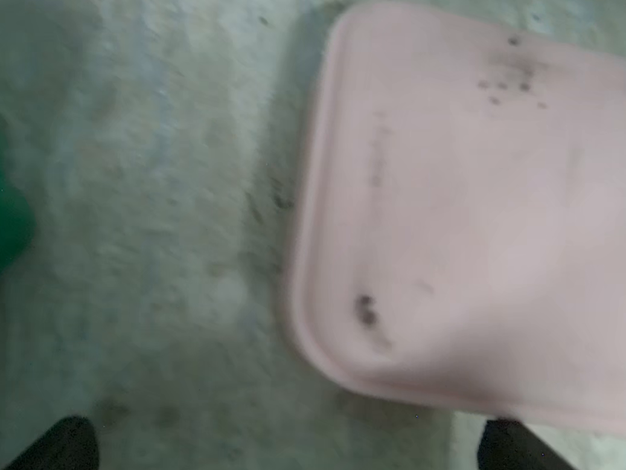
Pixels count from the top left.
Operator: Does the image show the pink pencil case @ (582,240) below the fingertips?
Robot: No.
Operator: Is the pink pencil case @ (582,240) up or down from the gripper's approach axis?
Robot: Up.
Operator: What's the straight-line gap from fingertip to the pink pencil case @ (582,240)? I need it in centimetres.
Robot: Approx. 8.5 cm.
